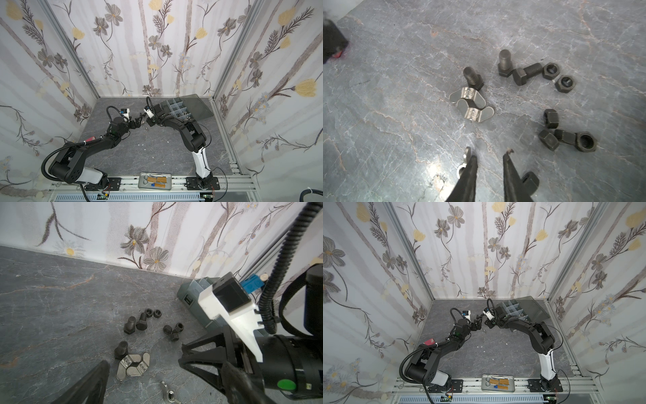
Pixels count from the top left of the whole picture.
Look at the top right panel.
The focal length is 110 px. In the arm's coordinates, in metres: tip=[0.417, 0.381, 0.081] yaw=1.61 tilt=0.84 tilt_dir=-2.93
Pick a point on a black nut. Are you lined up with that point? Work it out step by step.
Black nut: at (530, 182)
Going straight down, the gripper lands at: (496, 154)
Error right in the picture ≈ 0.039 m
Error up in the picture ≈ -0.024 m
Picture right, in the arm's axes = (cos(yaw), sin(yaw)) = (cos(1.61), sin(1.61)) = (-0.039, 0.999)
Picture up, in the arm's axes = (-sin(yaw), cos(yaw)) = (-0.999, -0.039)
Move = error right × picture right + error up × picture up = 0.039 × (-0.039, 0.999) + (-0.024) × (-0.999, -0.039) = (0.022, 0.040) m
Goal = tip + move = (0.417, 0.381) + (0.022, 0.040) = (0.439, 0.421) m
Distance to move = √(0.022² + 0.040²) = 0.046 m
Lined up (within 0.02 m)? 0.046 ≥ 0.02, so no
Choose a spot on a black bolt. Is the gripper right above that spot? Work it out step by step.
Black bolt: at (473, 78)
Going straight down, the gripper lands at: (496, 154)
Error right in the picture ≈ -0.025 m
Error up in the picture ≈ 0.091 m
Picture right, in the arm's axes = (cos(yaw), sin(yaw)) = (cos(1.61), sin(1.61)) = (-0.039, 0.999)
Picture up, in the arm's axes = (-sin(yaw), cos(yaw)) = (-0.999, -0.039)
Move = error right × picture right + error up × picture up = -0.025 × (-0.039, 0.999) + 0.091 × (-0.999, -0.039) = (-0.090, -0.029) m
Goal = tip + move = (0.417, 0.381) + (-0.090, -0.029) = (0.327, 0.352) m
Distance to move = √((-0.090)² + (-0.029)²) = 0.095 m
Lined up (within 0.02 m)? 0.095 ≥ 0.02, so no
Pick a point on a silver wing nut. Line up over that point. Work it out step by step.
Silver wing nut: at (468, 153)
Going straight down, the gripper lands at: (496, 154)
Error right in the picture ≈ -0.039 m
Error up in the picture ≈ 0.000 m
Picture right, in the arm's axes = (cos(yaw), sin(yaw)) = (cos(1.61), sin(1.61)) = (-0.039, 0.999)
Picture up, in the arm's axes = (-sin(yaw), cos(yaw)) = (-0.999, -0.039)
Move = error right × picture right + error up × picture up = -0.039 × (-0.039, 0.999) + 0.000 × (-0.999, -0.039) = (0.002, -0.039) m
Goal = tip + move = (0.417, 0.381) + (0.002, -0.039) = (0.419, 0.342) m
Distance to move = √(0.002² + (-0.039)²) = 0.039 m
Lined up already (within 0.02 m)? 0.039 ≥ 0.02, so no
